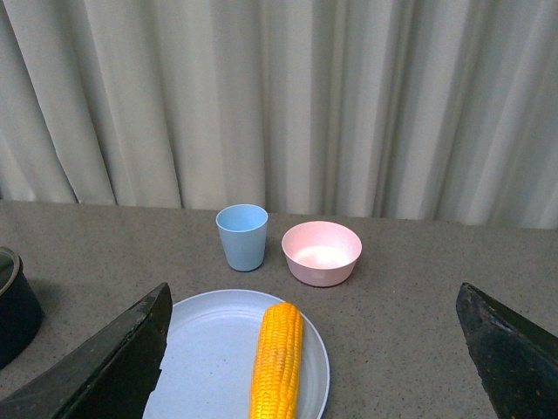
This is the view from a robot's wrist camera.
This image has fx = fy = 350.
Q1. How far away from the viewer does point (282, 152) sit? A rough figure will do. Reply in plain English.
A1. Point (282, 152) sits about 65 cm away.

Q2. Tell me the distance between the camera and point (384, 174). A rough figure will do. Reply in plain English.
A2. 66 cm or so.

Q3. Which sits in front relative to the camera, point (17, 403) or point (210, 374)? Reply in plain English.
A3. Point (17, 403) is nearer.

Q4. How much distance lies between point (282, 152) and point (395, 104), point to point? A rough figure will do. Reply in plain English.
A4. 22 cm or so.

Q5. Find the distance between point (395, 104) and the camera. A rough figure will do. Reply in plain English.
A5. Somewhere near 60 cm.

Q6. From point (384, 174), how far is point (210, 374)? A rough figure will do. Reply in plain English.
A6. Estimated: 47 cm.

Q7. What's the depth to point (312, 120)? A rough figure will do. Reply in plain English.
A7. 60 cm, roughly.

